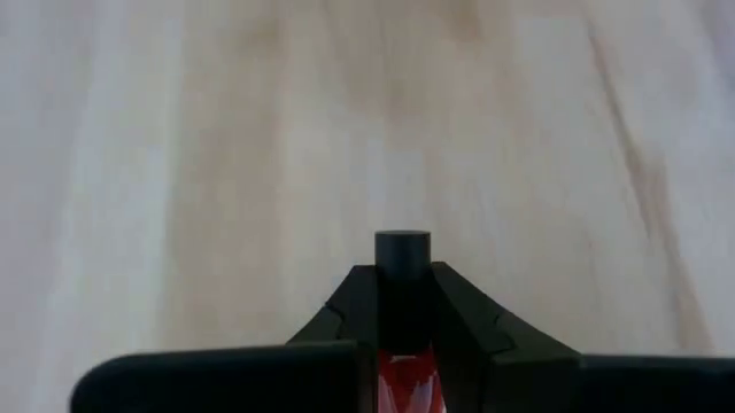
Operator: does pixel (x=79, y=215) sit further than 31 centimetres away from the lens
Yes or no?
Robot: No.
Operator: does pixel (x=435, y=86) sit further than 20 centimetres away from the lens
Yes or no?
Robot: No.
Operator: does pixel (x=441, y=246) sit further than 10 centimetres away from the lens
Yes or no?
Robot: Yes.
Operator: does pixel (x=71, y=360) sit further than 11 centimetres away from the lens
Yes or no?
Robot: Yes.
